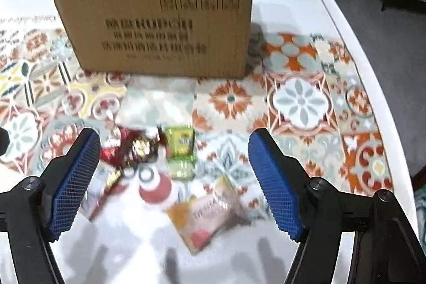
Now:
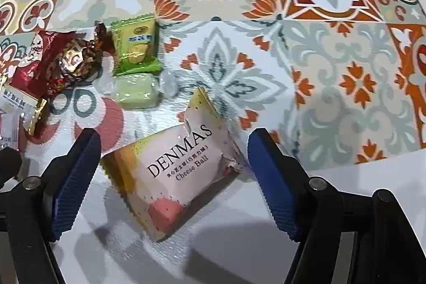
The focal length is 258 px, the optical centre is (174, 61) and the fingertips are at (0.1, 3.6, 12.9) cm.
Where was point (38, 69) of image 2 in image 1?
[118, 152]
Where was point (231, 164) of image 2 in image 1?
[236, 213]
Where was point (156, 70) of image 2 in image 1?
[193, 160]
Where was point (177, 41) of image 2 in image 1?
[205, 143]
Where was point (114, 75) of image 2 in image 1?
[166, 159]
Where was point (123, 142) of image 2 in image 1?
[172, 198]
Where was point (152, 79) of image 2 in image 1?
[191, 165]
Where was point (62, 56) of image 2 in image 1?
[134, 145]
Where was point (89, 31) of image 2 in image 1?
[150, 130]
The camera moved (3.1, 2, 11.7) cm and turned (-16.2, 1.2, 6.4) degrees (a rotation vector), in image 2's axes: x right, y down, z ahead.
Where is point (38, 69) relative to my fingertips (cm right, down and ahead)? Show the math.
Match in image 1: (118, 152)
Lens distortion: too large to triangulate
Depth by eye: about 15.3 cm
Right of the camera: about -8.9 cm
Down from the camera: about 0.5 cm
Offset = (right, down, depth) - fingertips = (-8.9, 0.5, 15.3) - (0.1, 3.6, 12.9) = (-9.0, -3.1, 2.4) cm
Would the fingertips close on that exact spot? no
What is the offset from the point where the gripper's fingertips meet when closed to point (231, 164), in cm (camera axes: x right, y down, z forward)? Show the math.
Match in image 1: (236, 213)
Lens distortion: too large to triangulate
Depth by eye: about 11.2 cm
Right of the camera: about 2.7 cm
Down from the camera: about 4.8 cm
Offset = (right, down, depth) - fingertips = (2.7, 4.8, 11.2) - (0.1, 3.6, 12.9) = (2.6, 1.2, -1.7) cm
Would the fingertips close on that exact spot? maybe
